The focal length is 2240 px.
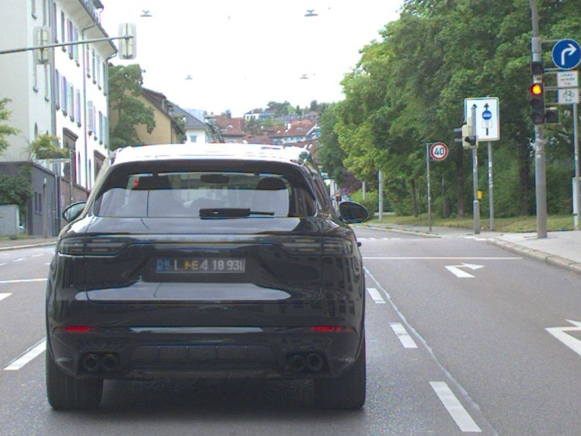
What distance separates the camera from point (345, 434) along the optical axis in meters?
12.9

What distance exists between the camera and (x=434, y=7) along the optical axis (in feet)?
255

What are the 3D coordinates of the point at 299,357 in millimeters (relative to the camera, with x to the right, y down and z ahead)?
(55, 788, 12743)

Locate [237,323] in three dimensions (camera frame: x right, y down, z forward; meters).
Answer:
(-0.31, 0.60, 12.89)

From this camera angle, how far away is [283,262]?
42.4 feet

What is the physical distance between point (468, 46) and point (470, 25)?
5.28ft

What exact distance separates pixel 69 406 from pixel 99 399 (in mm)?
314

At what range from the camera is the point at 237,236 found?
13047 millimetres

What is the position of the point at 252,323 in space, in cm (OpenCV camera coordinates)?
(-22, 61, 1295)

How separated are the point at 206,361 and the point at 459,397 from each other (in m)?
2.77

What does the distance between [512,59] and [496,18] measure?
1.81 metres

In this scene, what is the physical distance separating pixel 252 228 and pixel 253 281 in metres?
0.31

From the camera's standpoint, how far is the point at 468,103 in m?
67.9

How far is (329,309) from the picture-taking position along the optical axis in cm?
1277

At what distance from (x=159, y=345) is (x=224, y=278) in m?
0.54

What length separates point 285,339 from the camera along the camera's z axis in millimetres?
12996

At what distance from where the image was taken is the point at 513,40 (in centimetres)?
7038

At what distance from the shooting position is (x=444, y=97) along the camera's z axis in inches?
3144
